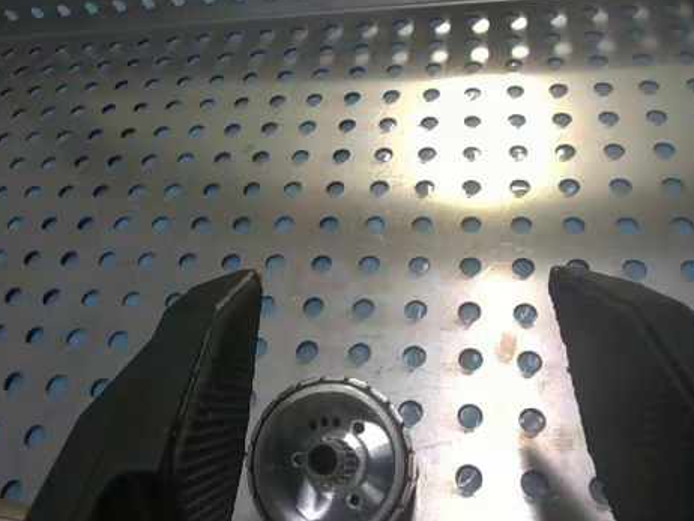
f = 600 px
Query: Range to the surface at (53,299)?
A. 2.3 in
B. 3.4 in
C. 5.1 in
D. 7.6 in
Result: D
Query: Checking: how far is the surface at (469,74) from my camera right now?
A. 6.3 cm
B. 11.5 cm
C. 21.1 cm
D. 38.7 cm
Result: C
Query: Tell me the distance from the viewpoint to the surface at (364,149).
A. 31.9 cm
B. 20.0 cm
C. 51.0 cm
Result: B
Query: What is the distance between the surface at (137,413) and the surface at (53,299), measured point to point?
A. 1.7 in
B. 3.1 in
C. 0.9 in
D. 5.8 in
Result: D
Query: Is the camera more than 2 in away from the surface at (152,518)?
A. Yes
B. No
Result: A
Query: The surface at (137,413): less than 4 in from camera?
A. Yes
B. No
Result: A
